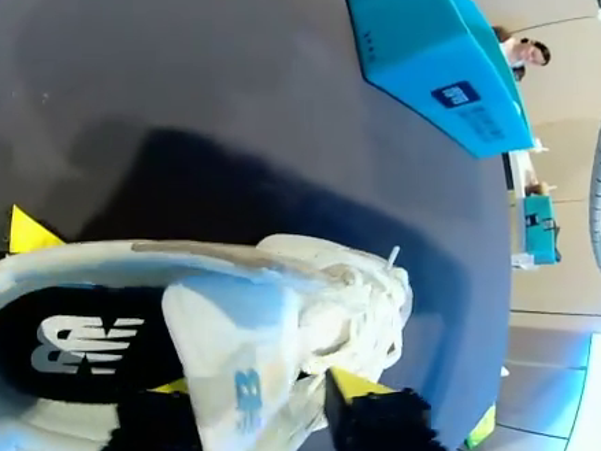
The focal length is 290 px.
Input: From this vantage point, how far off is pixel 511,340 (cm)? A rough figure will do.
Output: approx. 151 centimetres
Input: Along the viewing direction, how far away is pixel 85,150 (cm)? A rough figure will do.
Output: approx. 14 centimetres
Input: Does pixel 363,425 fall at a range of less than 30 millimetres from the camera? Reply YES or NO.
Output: NO
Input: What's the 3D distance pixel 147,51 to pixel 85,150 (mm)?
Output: approx. 89 millimetres
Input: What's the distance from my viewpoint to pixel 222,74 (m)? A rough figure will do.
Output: approx. 0.20 metres
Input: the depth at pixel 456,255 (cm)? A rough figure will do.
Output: approx. 40 centimetres
